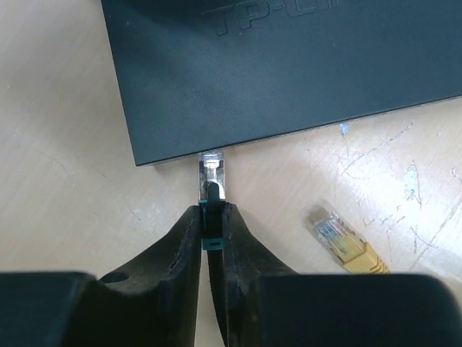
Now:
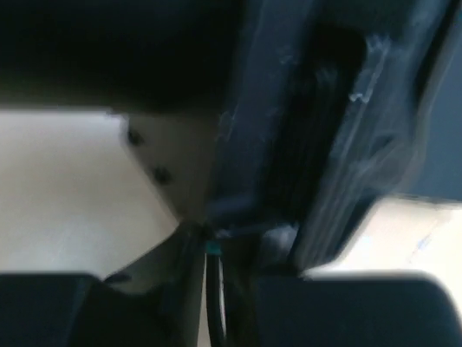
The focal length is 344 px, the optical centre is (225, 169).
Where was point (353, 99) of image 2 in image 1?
moved
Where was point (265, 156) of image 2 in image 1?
moved
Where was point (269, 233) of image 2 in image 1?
moved
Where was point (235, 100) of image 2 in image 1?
moved
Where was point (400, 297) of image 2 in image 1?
on the gripper
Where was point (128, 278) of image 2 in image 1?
on the gripper
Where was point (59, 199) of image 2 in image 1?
[82, 204]
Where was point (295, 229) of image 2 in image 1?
moved
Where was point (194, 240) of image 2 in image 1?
on the gripper
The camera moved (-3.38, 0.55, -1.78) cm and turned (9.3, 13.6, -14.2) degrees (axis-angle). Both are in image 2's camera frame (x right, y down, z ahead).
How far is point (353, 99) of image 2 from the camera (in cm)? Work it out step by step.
Match in image 1: it moved, so can't triangulate
Estimated depth: about 5.8 cm
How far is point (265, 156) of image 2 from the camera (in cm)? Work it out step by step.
Match in image 1: it moved, so can't triangulate
Estimated depth: about 6.4 cm
